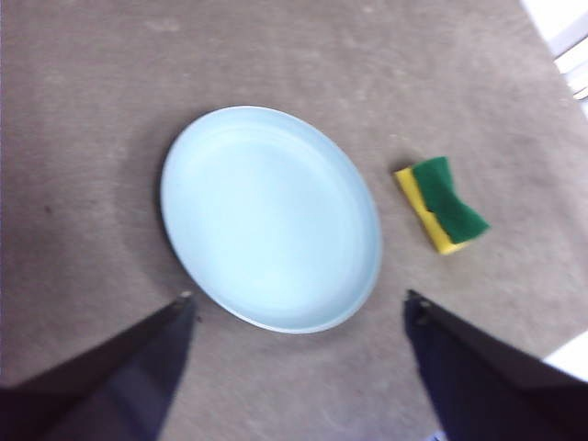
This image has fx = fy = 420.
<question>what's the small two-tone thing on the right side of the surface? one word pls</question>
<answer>Sponge</answer>
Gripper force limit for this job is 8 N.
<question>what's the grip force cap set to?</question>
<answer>The gripper force limit is 8 N.</answer>
<question>Assess if pixel [36, 402] is at a larger distance from the camera than pixel [337, 350]. Answer yes or no.</question>
<answer>no</answer>
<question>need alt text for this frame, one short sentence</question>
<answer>A pale blue plate and a small sponge sit on a brownish-grey surface, with dark gripper fingers at the bottom.</answer>
<question>Would you say the plate at pixel [271, 216] is behind the spot at pixel [443, 205], depth-wise, from the camera's view? Answer yes or no.</question>
<answer>no</answer>
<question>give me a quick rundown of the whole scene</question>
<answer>A light-blue plate lies on a brownish-grey surface, with a yellow and green sponge to its right. Two dark, blurry gripper fingers show at the bottom of the frame. There are bright white areas at the right edge.</answer>
